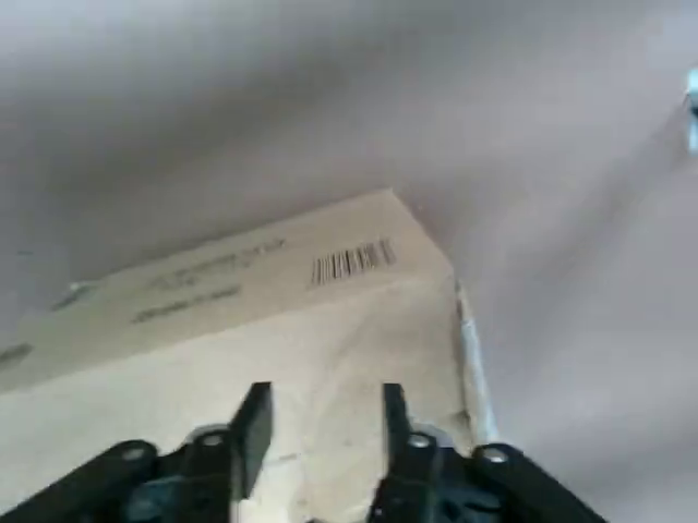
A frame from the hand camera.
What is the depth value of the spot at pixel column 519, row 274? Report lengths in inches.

18.1 in

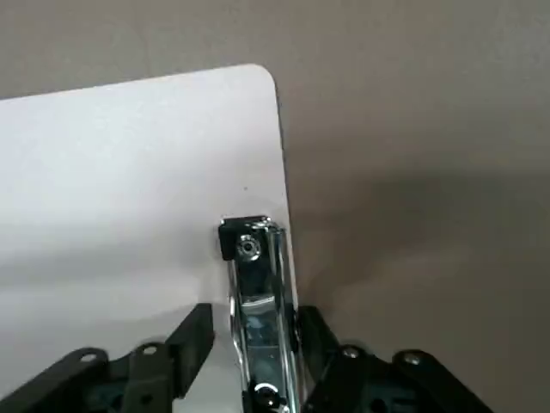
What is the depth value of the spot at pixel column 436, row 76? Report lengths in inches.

5.1 in

